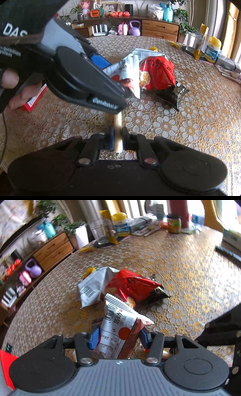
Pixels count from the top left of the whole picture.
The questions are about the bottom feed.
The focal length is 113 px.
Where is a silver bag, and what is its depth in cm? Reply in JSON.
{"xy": [93, 287], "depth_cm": 23.8}
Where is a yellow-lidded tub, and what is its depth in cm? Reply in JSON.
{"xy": [121, 225], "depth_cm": 38.6}
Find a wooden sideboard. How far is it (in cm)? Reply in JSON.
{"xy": [52, 249], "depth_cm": 115.0}
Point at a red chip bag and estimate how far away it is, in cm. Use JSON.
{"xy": [132, 287], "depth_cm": 17.9}
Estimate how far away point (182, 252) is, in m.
0.297
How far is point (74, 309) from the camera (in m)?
0.260
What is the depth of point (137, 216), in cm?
132.9
